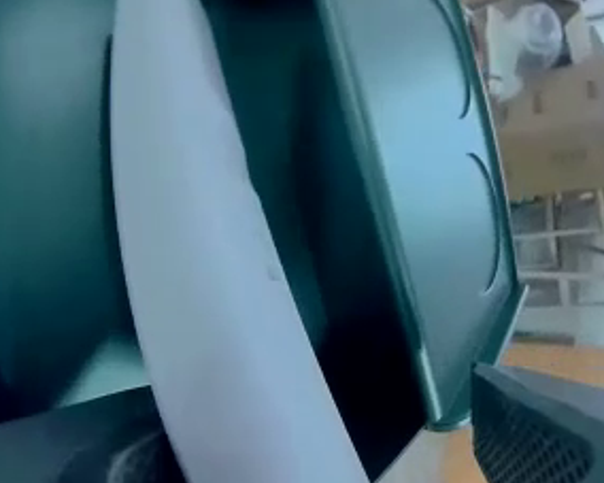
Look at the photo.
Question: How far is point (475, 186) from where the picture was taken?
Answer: 171 mm

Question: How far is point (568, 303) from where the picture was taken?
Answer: 1667 mm

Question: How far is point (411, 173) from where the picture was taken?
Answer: 126 mm

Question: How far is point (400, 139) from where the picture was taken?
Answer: 123 mm

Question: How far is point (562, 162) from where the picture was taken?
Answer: 1211 mm

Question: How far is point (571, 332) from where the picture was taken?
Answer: 1726 mm

